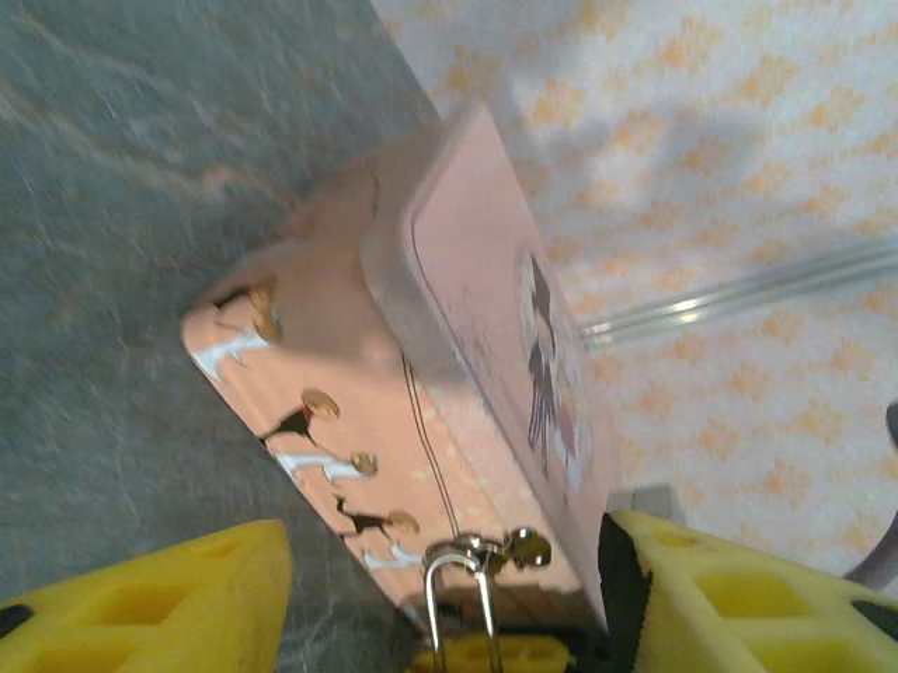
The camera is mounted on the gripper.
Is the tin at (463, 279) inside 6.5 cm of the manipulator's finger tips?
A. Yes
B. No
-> B
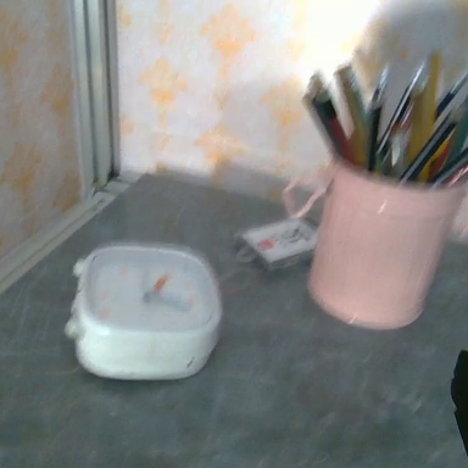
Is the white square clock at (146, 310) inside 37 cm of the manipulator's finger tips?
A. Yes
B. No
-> A
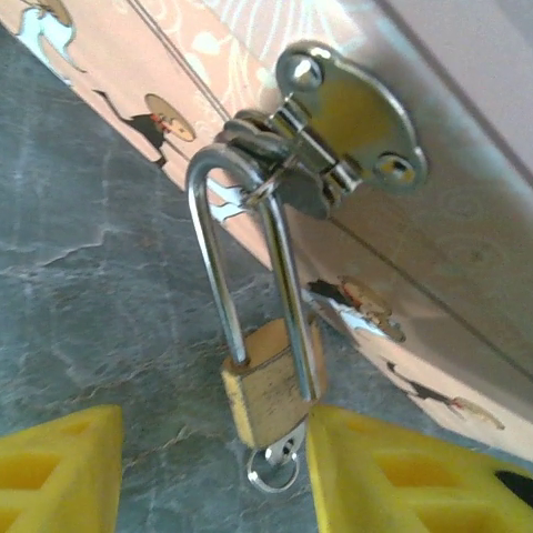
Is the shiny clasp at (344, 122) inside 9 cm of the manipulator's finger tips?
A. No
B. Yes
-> B
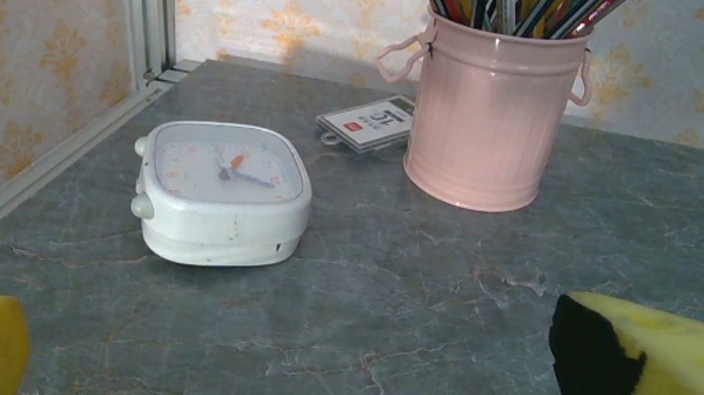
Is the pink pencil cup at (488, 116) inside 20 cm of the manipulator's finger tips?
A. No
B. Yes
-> A
